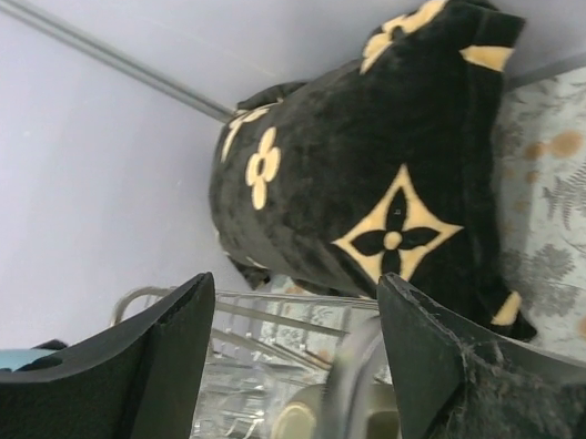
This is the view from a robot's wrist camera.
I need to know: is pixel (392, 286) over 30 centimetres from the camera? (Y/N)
N.
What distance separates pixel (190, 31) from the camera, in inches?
~30.4 inches.
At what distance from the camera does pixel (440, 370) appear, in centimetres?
~8.3 centimetres.
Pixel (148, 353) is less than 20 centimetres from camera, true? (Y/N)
Y.
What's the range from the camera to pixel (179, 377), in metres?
~0.105 metres.
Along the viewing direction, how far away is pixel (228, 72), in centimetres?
~87.3 centimetres.
